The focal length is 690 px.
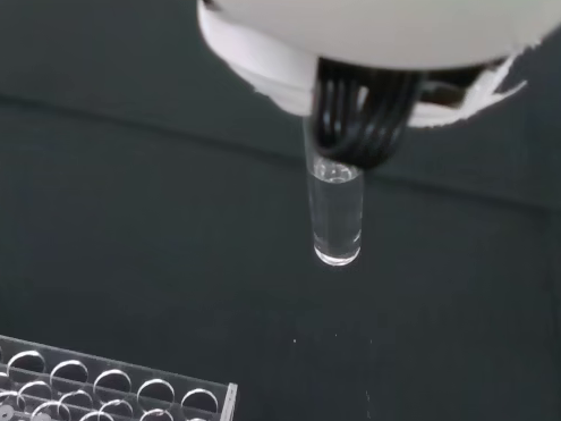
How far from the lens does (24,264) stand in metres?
0.496

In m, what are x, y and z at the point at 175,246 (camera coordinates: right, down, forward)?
(-0.081, 0.028, 0.526)

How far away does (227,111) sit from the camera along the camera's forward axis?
642mm

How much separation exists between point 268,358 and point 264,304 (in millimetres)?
44

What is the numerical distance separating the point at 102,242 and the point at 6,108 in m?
0.177

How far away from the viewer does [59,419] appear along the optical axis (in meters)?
0.417

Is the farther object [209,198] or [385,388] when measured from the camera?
[209,198]

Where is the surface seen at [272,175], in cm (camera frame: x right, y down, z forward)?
(-0.7, -3.0, 59.2)

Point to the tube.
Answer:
(338,213)

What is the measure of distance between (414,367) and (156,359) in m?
0.176

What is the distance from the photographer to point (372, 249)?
0.551 m

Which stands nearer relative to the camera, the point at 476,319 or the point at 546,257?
the point at 476,319

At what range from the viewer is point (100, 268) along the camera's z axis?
0.503m

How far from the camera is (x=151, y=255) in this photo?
51.7 centimetres

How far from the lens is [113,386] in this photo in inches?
17.19

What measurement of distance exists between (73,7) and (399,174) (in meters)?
0.384

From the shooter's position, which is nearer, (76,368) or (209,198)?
(76,368)

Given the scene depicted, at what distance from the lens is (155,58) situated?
683 millimetres
